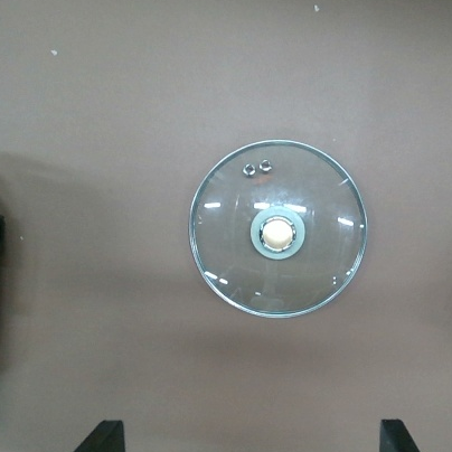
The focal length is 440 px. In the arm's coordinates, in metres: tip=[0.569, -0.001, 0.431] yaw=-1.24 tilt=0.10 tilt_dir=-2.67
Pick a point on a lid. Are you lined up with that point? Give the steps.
Lid: at (278, 229)
Going straight down, the gripper lands at: (268, 253)
Offset right in the image ~ 0.013 m
Offset up in the image ~ 0.032 m
Image right, in the arm's axes = (cos(yaw), sin(yaw)) = (cos(-1.24), sin(-1.24)) = (0.325, -0.946)
Image up, in the arm's axes = (-sin(yaw), cos(yaw)) = (0.946, 0.325)
Move = offset right * image right + offset up * image up = 0.013 * (0.325, -0.946) + 0.032 * (0.946, 0.325) = (0.034, -0.002) m
New position = tip + move = (0.569, -0.001) + (0.034, -0.002) = (0.603, -0.003) m
Distance to move = sqrt(0.034**2 + (-0.002)**2) = 0.034 m
Lined up (within 0.02 m)? 0.034 >= 0.02, so no
